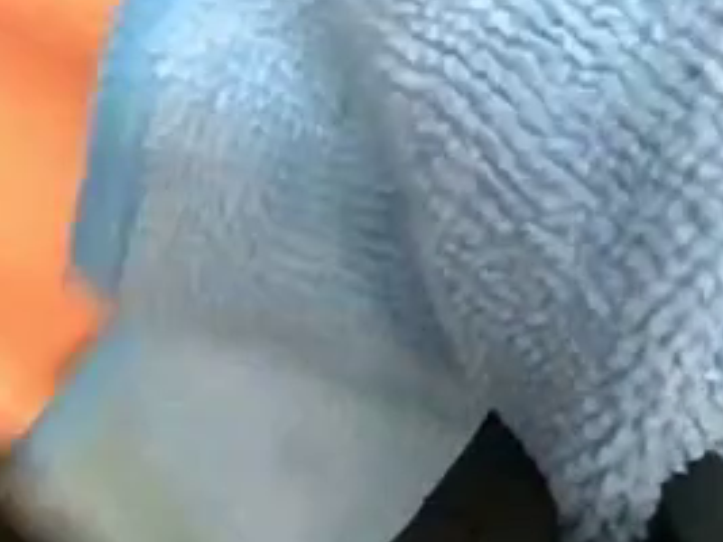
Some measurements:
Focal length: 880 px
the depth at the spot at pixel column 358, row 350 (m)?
~0.116 m

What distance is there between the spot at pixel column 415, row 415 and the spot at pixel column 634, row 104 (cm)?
~5.4 cm

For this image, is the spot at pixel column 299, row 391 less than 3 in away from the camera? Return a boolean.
false

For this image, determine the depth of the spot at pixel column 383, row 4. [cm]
~9.0 cm

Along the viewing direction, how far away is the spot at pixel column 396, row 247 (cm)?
~10.1 cm

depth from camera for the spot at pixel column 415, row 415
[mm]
~119 mm

